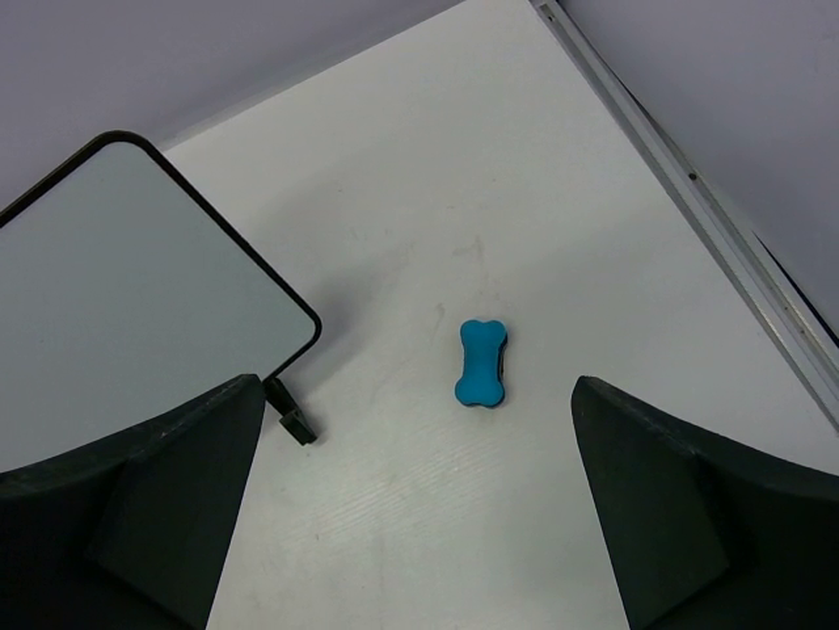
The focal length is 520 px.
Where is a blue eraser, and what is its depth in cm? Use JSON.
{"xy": [481, 364], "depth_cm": 42.3}
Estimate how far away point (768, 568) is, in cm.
6.5
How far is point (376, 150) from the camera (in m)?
0.545
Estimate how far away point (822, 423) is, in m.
0.375
